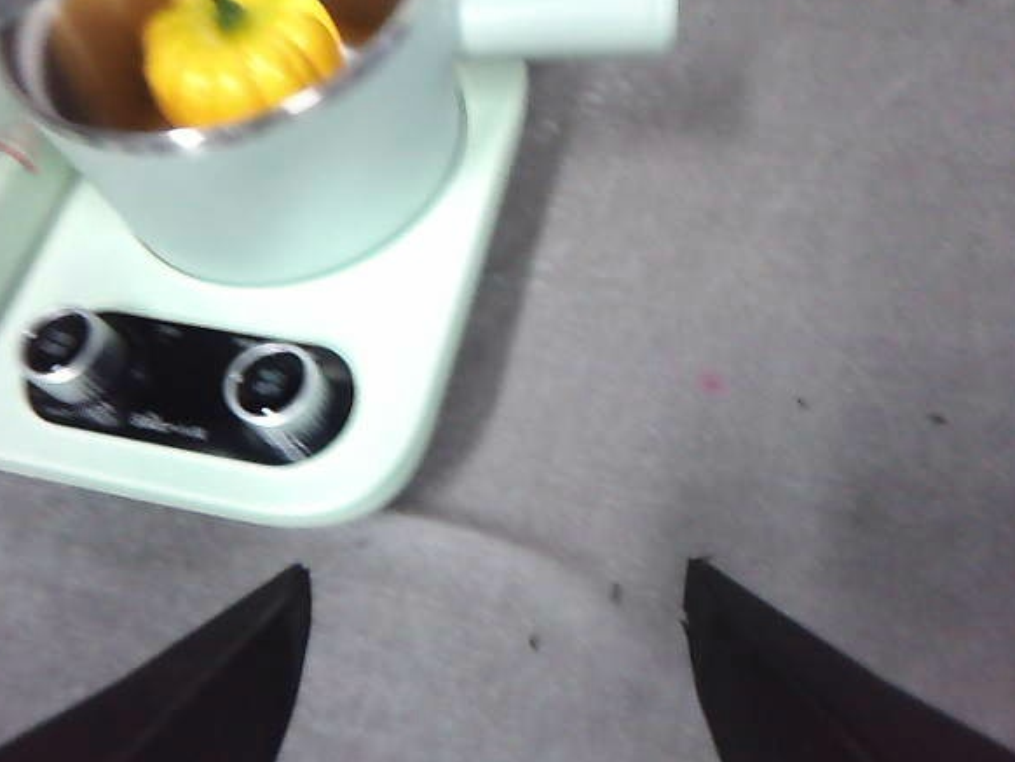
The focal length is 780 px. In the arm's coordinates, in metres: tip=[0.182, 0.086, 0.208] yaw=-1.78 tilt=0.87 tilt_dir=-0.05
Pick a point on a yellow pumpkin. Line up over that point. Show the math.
Yellow pumpkin: at (229, 49)
Going straight down, the gripper lands at: (586, 719)
Offset right in the picture: about -0.117 m
Offset up in the picture: about 0.230 m
Picture right, in the arm's axes = (cos(yaw), sin(yaw)) = (cos(-1.78), sin(-1.78)) = (-0.208, -0.978)
Picture up, in the arm's axes = (-sin(yaw), cos(yaw)) = (0.978, -0.208)
Move = offset right * picture right + offset up * picture up = -0.117 * (-0.208, -0.978) + 0.230 * (0.978, -0.208) = (0.249, 0.067) m
New position = tip + move = (0.182, 0.086) + (0.249, 0.067) = (0.431, 0.153) m
Distance to move = sqrt(0.249^2 + 0.067^2) = 0.258 m
Lined up already (within 0.02 m)? 0.258 >= 0.02, so no
